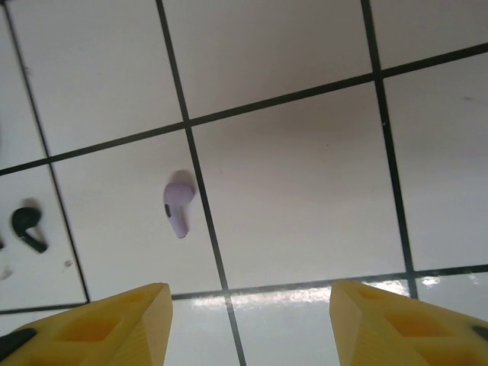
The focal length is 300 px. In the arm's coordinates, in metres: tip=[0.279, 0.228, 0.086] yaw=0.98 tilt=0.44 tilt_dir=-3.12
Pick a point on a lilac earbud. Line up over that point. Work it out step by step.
Lilac earbud: pixel (178, 194)
Where the gripper would land: (284, 234)
Error right in the picture ≈ -0.059 m
Error up in the picture ≈ 0.021 m
Picture right, in the arm's axes = (cos(yaw), sin(yaw)) = (cos(0.98), sin(0.98)) = (0.557, 0.830)
Picture up, in the arm's axes = (-sin(yaw), cos(yaw)) = (-0.830, 0.557)
Move = error right × picture right + error up × picture up = -0.059 × (0.557, 0.830) + 0.021 × (-0.830, 0.557) = (-0.050, -0.037) m
Target = tip + move = (0.279, 0.228) + (-0.050, -0.037) = (0.229, 0.191) m
Distance to move = √((-0.050)² + (-0.037)²) = 0.062 m
Already lined up (within 0.02 m)? 0.062 ≥ 0.02, so no
